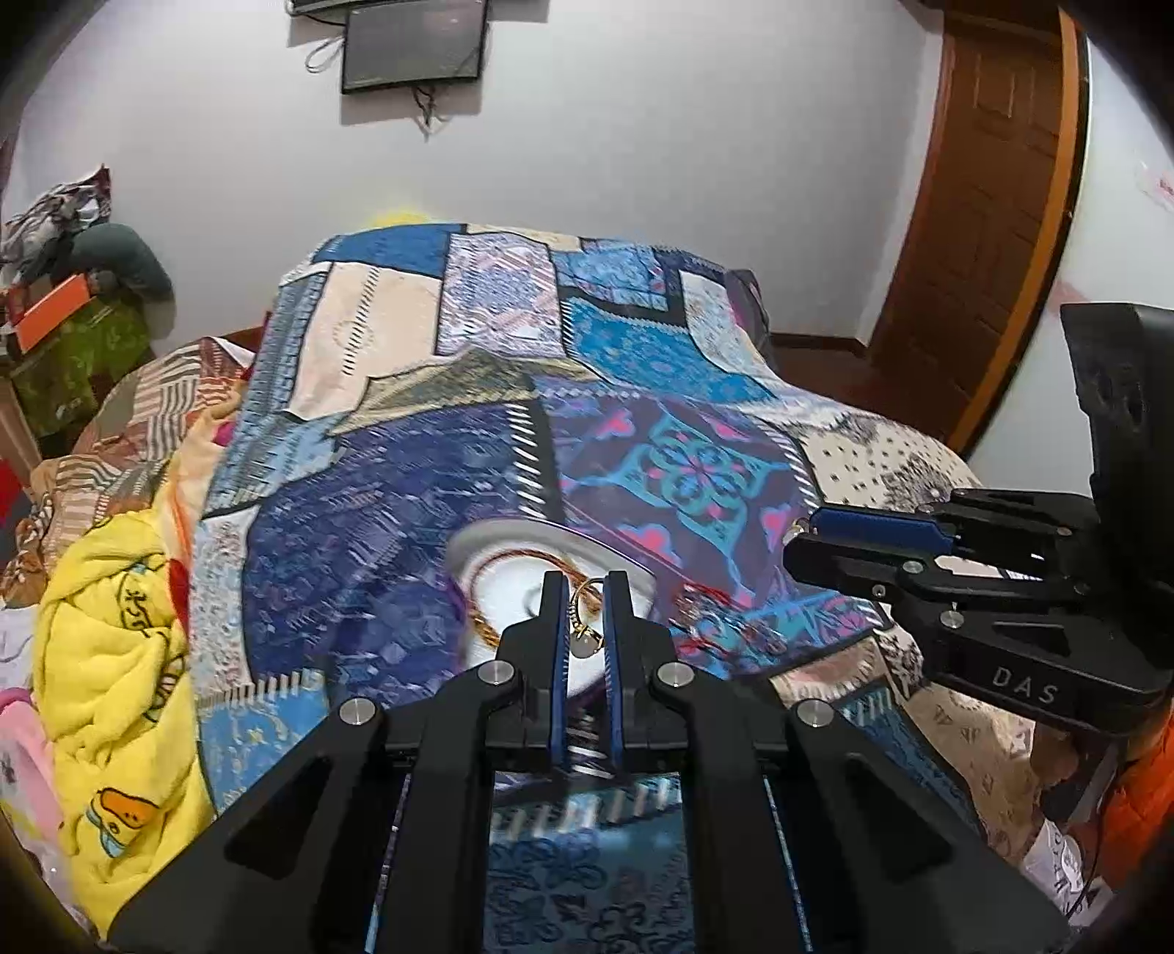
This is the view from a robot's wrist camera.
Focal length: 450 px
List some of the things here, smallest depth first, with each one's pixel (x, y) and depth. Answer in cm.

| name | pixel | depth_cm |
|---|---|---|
| white bowl | [508, 592] | 20.0 |
| patchwork bedspread | [411, 387] | 41.3 |

